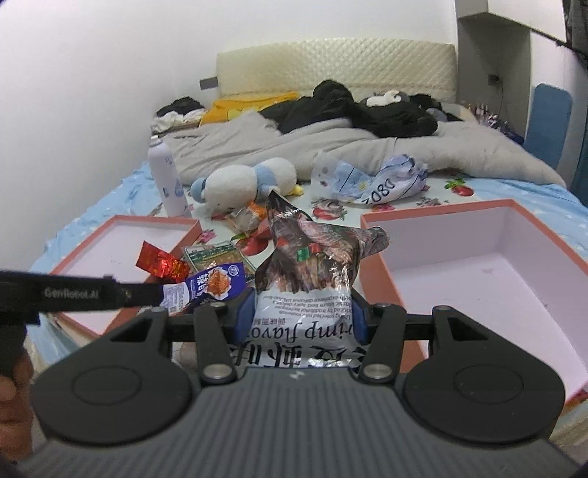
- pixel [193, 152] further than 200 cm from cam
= no
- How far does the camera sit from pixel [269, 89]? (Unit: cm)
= 183.2
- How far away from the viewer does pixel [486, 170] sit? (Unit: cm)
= 68.0
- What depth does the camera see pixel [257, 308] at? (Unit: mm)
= 120
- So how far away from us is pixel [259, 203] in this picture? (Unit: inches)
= 25.3
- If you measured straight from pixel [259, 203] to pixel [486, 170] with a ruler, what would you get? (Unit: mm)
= 682
